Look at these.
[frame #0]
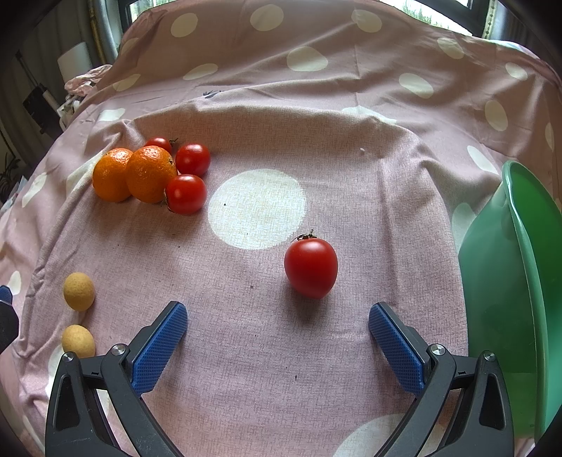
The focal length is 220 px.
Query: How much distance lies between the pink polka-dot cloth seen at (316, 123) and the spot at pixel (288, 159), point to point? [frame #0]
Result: roughly 0.040 meters
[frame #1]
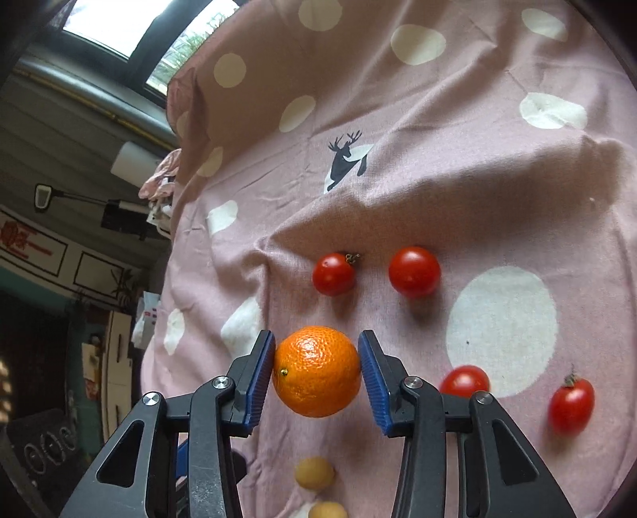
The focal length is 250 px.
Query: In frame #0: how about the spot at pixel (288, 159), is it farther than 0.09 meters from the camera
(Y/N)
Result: Y
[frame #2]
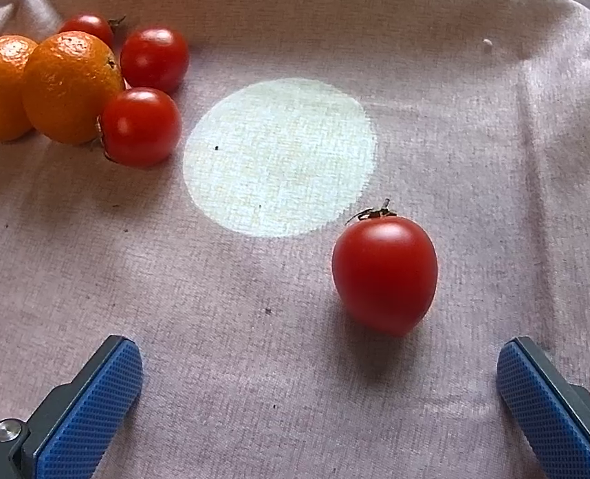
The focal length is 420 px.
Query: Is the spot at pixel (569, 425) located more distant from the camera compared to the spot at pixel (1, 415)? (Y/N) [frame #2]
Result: N
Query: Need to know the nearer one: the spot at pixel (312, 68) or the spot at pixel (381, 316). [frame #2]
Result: the spot at pixel (381, 316)
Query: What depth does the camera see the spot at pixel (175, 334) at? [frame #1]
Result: roughly 0.295 meters
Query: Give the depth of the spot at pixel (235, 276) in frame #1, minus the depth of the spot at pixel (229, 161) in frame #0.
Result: 0.038 meters
